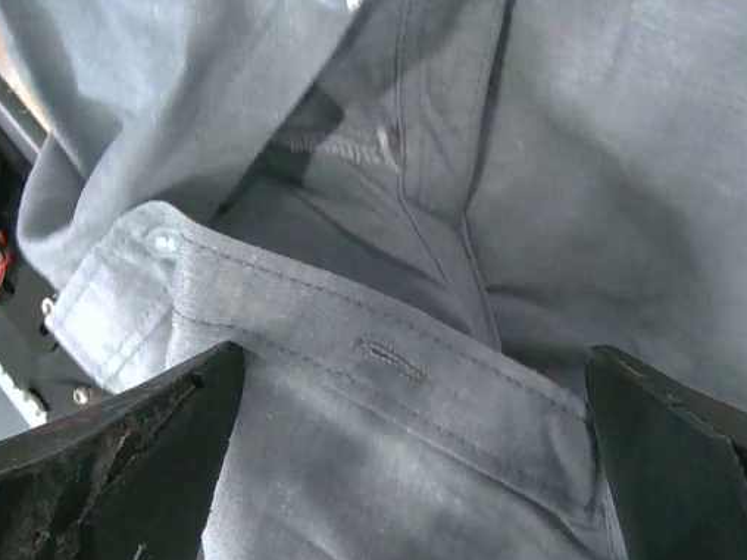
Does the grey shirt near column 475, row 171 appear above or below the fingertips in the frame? above
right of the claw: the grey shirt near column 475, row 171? yep
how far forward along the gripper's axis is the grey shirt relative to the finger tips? 7.5 cm
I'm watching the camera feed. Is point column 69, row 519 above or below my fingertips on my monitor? below
